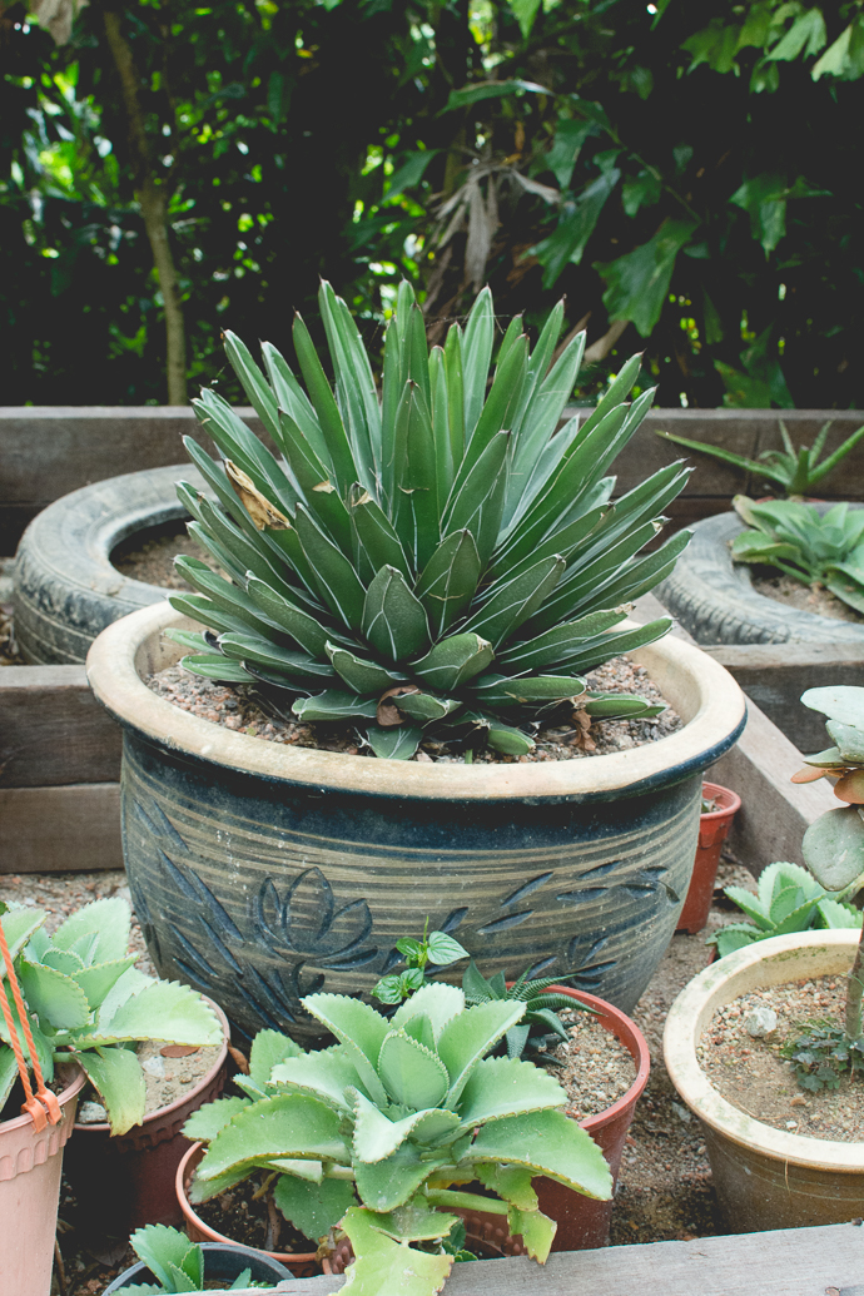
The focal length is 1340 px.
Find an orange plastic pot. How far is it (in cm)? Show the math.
Location: (139, 1160)
Opposite edges: (82, 1230), (227, 1021)
Size in pixels = sqrt((227 - 82)^2 + (1230 - 1021)^2) = 254 px
Real size ≈ 18.4 cm
Distance from the camera = focal length * real size / size in pixels = 1340 * 18.4 / 254 = 97.1 cm
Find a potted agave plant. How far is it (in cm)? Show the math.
Location: (410, 658)
Opposite edges: (311, 1026), (482, 294)
Size in pixels = sqrt((482 - 311)^2 + (1026 - 294)^2) = 752 px
Real size ≈ 57.0 cm
Distance from the camera = focal length * real size / size in pixels = 1340 * 57.0 / 752 = 101.6 cm
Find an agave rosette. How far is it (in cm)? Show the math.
Location: (423, 531)
Opposite edges: (190, 524), (684, 540)
Size in pixels = sqrt((684 - 190)^2 + (540 - 524)^2) = 494 px
Real size ≈ 38.6 cm
Distance from the camera = focal length * real size / size in pixels = 1340 * 38.6 / 494 = 104.7 cm
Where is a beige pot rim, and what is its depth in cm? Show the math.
Location: (423, 779)
Opposite edges: (98, 696), (724, 748)
Size in pixels = sqrt((724 - 98)^2 + (748 - 696)^2) = 628 px
Real size ≈ 45.9 cm
Distance from the camera = focal length * real size / size in pixels = 1340 * 45.9 / 628 = 97.9 cm
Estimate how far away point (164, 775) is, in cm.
100.4
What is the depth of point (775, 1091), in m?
0.965
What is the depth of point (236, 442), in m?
1.053
